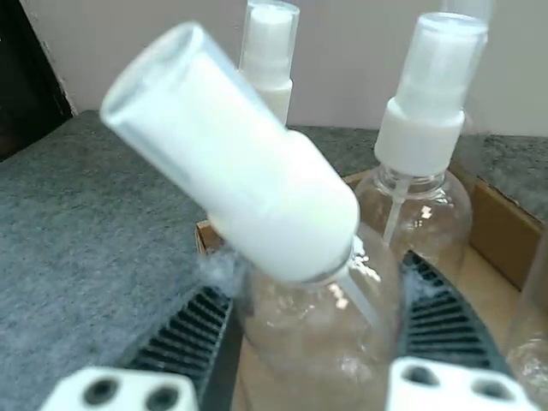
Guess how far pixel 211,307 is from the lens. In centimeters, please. 10.2 centimeters
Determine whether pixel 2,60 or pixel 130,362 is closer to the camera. pixel 130,362
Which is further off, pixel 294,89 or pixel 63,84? pixel 63,84
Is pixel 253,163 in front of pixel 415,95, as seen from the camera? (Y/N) Y
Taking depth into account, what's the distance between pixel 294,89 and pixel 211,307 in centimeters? 28.8 centimeters
